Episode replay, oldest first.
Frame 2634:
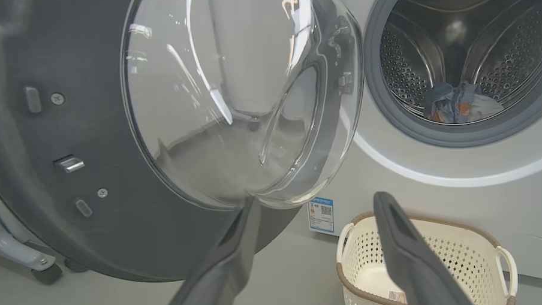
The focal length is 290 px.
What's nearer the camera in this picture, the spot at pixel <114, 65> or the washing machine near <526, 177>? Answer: Of the spot at pixel <114, 65> and the washing machine near <526, 177>, the camera is closer to the spot at pixel <114, 65>.
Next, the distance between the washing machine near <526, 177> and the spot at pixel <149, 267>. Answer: The distance from the washing machine near <526, 177> to the spot at pixel <149, 267> is 59.6 centimeters.
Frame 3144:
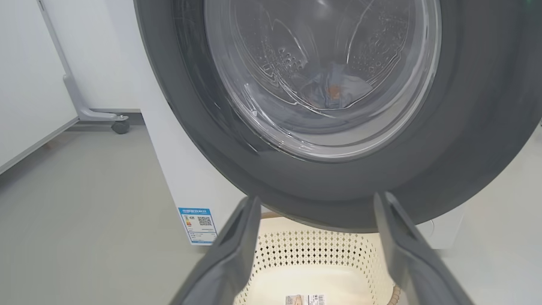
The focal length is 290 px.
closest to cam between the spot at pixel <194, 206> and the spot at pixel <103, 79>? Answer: When the spot at pixel <194, 206> and the spot at pixel <103, 79> are compared by distance to the camera, the closer is the spot at pixel <194, 206>.
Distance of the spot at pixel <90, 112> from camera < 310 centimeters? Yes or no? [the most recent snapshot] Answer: yes
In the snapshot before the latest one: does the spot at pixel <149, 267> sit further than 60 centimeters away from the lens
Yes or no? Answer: no
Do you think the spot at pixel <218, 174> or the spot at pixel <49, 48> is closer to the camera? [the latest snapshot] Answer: Of the two, the spot at pixel <218, 174> and the spot at pixel <49, 48>, the one nearest the camera is the spot at pixel <218, 174>.
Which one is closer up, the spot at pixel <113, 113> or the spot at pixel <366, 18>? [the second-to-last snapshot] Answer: Between the spot at pixel <113, 113> and the spot at pixel <366, 18>, the one that comes first in depth is the spot at pixel <113, 113>.
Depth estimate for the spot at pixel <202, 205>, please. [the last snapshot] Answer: The estimated depth of the spot at pixel <202, 205> from the camera is 59.7 centimeters.
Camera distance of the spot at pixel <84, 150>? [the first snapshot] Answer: In camera coordinates, the spot at pixel <84, 150> has a depth of 22.6 centimeters.
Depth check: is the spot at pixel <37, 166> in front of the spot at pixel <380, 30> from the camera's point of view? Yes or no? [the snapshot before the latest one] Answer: yes
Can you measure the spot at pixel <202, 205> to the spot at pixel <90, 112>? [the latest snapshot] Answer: The real-world distance between the spot at pixel <202, 205> and the spot at pixel <90, 112> is approximately 98.0 centimeters.
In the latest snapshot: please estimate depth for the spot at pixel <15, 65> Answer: The spot at pixel <15, 65> has a depth from the camera of 105.5 centimeters.
